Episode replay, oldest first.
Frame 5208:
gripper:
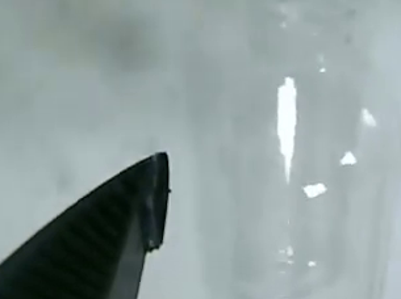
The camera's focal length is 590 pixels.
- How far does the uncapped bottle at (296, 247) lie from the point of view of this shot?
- Maybe 7.1 in.
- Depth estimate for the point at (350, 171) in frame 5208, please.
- I'd say 6.6 in.
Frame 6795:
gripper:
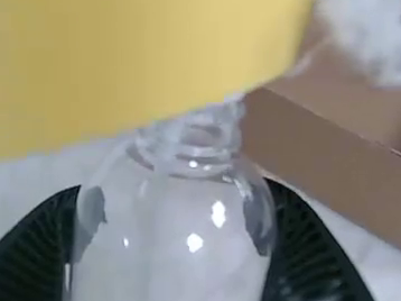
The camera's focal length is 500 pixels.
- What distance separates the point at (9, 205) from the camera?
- Somewhere near 8.2 in.
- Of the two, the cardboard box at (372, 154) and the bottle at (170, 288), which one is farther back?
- It's the cardboard box.
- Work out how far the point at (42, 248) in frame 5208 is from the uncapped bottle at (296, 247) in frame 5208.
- It's about 3.7 in.
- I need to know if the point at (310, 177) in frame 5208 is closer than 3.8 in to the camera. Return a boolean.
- False
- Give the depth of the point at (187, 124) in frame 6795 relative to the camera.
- 3.9 in.
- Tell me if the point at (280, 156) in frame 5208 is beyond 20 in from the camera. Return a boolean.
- False
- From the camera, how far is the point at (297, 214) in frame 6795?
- 4.5 in, roughly.
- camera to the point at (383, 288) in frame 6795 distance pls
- I'd say 8.1 in.
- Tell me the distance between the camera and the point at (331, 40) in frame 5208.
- Somewhere near 5.8 in.
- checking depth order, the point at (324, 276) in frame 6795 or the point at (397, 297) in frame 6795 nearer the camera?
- the point at (324, 276) in frame 6795
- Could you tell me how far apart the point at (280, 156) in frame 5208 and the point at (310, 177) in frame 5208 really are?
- It comes to 0.5 in.
